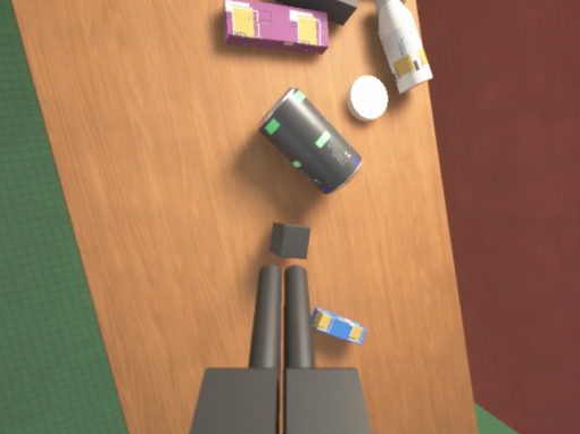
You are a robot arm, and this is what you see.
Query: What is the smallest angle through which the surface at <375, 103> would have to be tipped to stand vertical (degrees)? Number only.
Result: 90
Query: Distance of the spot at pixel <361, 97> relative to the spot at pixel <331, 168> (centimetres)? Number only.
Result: 13.6
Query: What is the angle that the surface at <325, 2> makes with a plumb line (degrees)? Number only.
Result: 1
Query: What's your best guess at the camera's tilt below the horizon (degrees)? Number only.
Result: 72
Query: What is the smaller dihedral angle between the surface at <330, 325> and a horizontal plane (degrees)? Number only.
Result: 0
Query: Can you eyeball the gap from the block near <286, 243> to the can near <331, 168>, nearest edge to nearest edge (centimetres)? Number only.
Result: 4.8
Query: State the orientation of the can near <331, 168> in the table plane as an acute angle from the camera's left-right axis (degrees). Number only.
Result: 41
